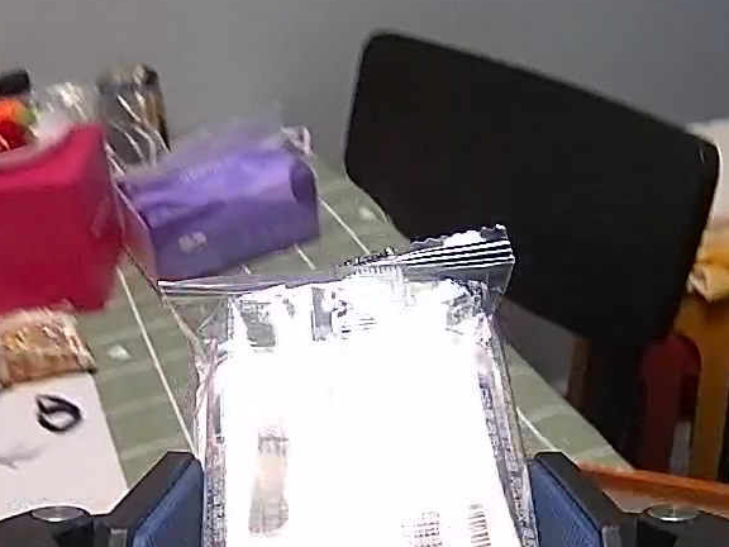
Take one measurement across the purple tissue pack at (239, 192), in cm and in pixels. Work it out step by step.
True span ≈ 15.6 cm
Opposite edges: (126, 232), (310, 168)
Apparent span = √((310 − 126)² + (232 − 168)²) = 195 px
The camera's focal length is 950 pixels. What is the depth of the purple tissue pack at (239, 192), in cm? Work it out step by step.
Distance = focal length × true span / apparent span = 950 × 15.6 / 195 = 76.0 cm
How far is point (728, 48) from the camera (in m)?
1.30
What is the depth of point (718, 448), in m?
1.04
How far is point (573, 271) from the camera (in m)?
0.73
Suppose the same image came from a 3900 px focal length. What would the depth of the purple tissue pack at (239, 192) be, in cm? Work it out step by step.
Distance = focal length × true span / apparent span = 3900 × 15.6 / 195 = 312.0 cm
